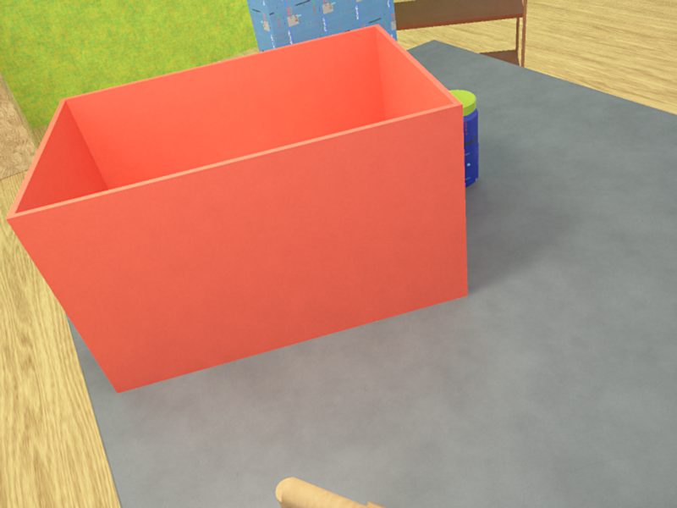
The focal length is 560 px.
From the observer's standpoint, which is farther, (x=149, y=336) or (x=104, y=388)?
(x=104, y=388)

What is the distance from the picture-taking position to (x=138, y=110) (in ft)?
2.20

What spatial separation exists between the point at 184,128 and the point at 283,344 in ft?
0.98

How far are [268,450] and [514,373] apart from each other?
23.4cm

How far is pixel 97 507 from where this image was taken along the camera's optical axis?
129.2 cm

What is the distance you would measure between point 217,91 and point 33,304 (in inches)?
62.57

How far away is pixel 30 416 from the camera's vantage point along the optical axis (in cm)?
153.9

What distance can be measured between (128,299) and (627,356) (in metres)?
0.46

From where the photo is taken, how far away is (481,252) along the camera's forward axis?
660mm

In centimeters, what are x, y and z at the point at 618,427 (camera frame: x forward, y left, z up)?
(46.2, -22.9, -14.2)

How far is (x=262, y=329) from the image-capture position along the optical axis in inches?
22.52

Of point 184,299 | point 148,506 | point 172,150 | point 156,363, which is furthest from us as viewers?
point 172,150

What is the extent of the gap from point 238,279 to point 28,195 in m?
0.19

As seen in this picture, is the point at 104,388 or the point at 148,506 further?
the point at 104,388

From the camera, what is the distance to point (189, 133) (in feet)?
2.29

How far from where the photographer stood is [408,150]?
1.600 feet

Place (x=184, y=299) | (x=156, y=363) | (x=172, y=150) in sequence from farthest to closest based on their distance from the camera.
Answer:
(x=172, y=150), (x=156, y=363), (x=184, y=299)

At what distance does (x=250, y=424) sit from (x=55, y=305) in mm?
1642

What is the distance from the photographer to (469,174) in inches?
29.65

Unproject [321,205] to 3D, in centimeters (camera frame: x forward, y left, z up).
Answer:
(50.1, 1.5, 4.3)

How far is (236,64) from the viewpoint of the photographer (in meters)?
0.66

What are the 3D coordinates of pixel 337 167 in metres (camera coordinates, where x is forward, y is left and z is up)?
(0.482, 0.001, 0.074)

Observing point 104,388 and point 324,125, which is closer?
point 104,388
